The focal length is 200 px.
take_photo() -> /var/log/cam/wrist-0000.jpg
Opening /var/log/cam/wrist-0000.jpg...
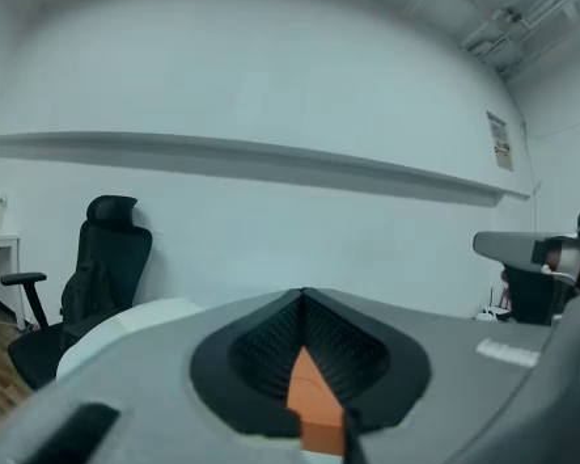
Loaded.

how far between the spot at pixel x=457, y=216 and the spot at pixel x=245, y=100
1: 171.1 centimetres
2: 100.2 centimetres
1
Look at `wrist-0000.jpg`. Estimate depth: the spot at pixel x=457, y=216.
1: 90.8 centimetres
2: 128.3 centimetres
2
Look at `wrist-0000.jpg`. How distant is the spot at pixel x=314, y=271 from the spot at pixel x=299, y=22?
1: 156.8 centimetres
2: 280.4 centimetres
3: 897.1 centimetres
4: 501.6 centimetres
1
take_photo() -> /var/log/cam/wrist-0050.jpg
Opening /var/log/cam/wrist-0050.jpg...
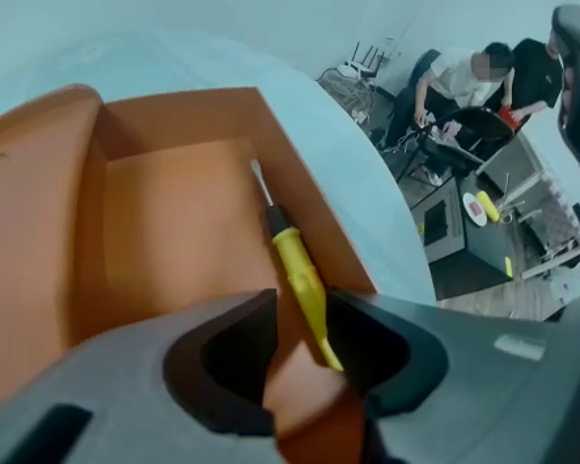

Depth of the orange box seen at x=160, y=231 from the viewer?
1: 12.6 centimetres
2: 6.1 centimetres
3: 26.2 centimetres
1
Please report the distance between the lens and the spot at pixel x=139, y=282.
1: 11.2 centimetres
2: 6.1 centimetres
1
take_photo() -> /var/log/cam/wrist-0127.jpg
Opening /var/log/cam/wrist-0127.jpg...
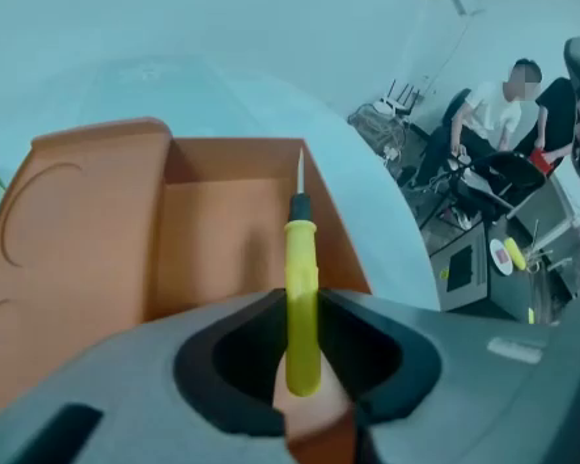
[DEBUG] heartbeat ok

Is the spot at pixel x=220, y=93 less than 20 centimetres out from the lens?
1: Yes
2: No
2
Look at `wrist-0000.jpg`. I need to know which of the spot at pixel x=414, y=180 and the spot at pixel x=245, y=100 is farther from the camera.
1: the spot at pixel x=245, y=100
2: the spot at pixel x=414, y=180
2
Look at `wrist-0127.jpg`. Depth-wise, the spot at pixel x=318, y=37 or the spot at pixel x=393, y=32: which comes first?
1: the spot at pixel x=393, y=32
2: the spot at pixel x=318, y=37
2
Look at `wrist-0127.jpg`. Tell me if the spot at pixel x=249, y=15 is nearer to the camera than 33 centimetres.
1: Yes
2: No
2
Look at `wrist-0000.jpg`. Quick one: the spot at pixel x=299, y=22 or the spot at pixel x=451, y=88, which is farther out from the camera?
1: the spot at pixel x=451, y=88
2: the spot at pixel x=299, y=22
1
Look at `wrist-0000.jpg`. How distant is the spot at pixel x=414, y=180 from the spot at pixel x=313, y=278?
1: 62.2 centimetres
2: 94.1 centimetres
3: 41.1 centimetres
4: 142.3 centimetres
2
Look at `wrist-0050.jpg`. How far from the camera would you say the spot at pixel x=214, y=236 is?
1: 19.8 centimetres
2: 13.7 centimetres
2
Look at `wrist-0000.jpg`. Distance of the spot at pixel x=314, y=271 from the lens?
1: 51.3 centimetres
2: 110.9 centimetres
2
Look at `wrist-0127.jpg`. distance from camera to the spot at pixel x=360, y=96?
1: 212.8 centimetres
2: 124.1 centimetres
2
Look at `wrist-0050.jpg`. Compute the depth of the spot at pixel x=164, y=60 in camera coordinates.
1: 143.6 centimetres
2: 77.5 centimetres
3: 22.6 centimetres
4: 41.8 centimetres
3
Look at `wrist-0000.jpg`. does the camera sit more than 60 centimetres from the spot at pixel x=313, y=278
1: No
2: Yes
2
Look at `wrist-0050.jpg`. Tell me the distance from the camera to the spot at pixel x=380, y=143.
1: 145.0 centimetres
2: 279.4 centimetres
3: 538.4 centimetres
1
